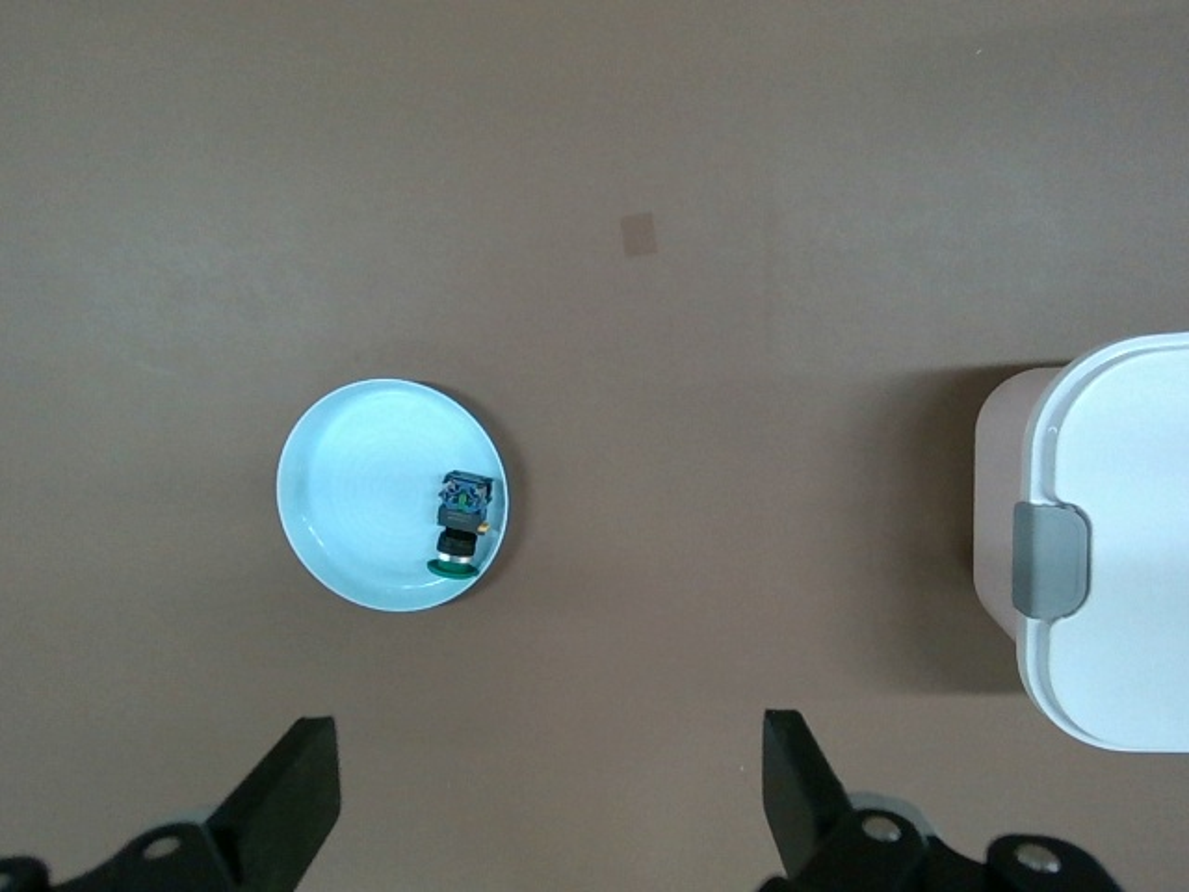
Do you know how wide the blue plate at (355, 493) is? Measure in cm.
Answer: About 18.5 cm
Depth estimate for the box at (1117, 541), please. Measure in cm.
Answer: About 39.5 cm
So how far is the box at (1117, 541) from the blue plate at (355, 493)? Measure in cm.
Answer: About 51.6 cm
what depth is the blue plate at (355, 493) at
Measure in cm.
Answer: About 57.7 cm
